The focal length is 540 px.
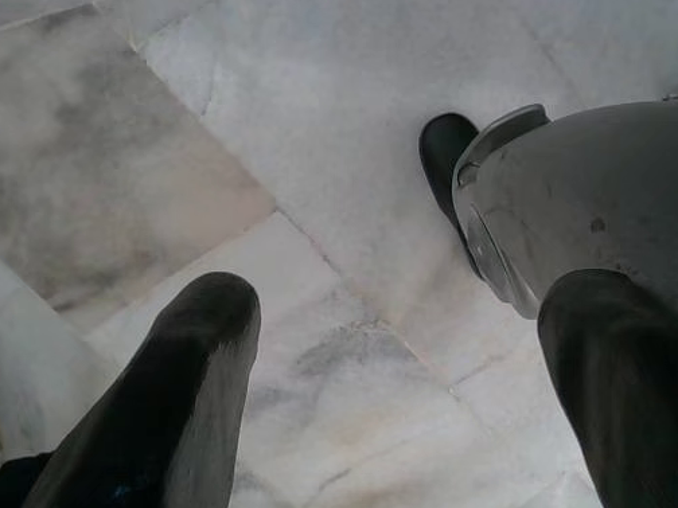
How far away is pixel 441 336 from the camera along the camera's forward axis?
0.616 meters

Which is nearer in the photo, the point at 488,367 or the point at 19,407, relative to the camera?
the point at 488,367

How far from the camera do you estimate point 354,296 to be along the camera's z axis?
2.014 feet

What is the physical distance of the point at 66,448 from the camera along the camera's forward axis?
0.062 m

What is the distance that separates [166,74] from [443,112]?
289 mm

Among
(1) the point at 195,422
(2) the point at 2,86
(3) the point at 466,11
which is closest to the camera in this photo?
(1) the point at 195,422

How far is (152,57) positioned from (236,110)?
0.099 meters

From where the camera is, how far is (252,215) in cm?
60.4

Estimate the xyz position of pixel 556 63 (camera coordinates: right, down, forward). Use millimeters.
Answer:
(219, -191, 541)

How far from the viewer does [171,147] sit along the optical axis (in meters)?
0.583

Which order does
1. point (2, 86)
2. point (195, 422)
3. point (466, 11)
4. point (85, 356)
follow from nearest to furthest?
point (195, 422) → point (466, 11) → point (2, 86) → point (85, 356)

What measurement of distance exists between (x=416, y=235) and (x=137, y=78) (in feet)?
1.098

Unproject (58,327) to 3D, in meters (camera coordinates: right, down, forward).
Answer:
(-0.335, 0.089, 0.656)

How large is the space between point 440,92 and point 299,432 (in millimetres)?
428

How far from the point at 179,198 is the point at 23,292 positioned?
23.6 centimetres

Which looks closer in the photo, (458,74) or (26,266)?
(458,74)

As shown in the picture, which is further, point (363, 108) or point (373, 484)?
point (373, 484)

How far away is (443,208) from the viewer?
1.880 feet

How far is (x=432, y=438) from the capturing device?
2.123ft

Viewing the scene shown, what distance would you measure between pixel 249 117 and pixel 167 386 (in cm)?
54.0

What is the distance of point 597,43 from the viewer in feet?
1.748

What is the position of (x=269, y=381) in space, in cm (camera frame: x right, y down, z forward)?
(-8.2, 15.4, 64.7)

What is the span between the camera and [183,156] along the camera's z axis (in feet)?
1.918
